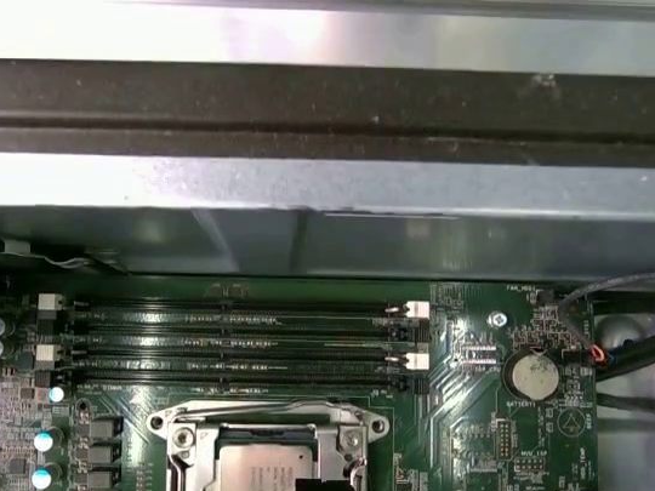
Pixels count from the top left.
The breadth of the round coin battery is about 0.024 meters.
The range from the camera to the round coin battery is 0.202 meters.
